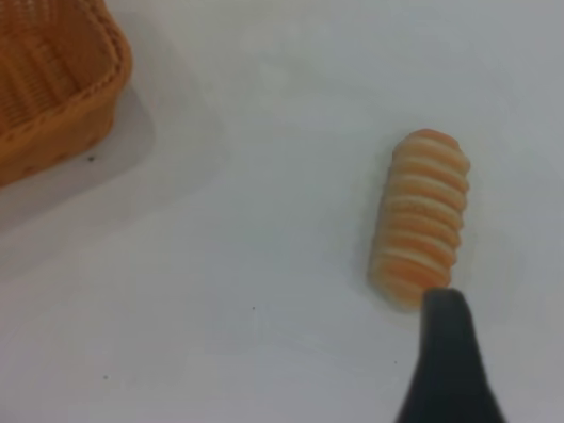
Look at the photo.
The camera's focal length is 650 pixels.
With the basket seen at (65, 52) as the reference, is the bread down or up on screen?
down
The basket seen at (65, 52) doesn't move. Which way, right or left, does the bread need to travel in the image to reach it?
left
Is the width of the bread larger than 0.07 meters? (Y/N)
N
